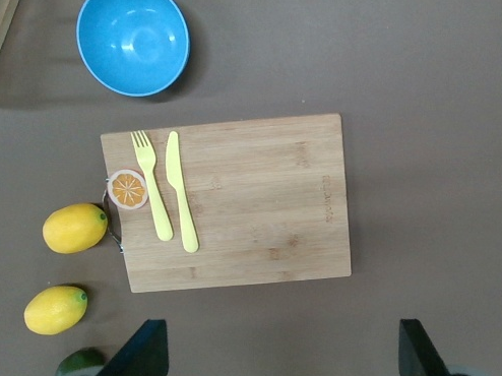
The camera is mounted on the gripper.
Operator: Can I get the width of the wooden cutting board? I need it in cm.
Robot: 32.6 centimeters.
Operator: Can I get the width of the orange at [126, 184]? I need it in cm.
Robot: 5.6 centimeters.
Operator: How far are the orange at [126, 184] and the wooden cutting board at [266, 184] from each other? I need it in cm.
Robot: 19.7 centimeters.
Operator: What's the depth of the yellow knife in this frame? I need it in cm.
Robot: 54.4 centimeters.
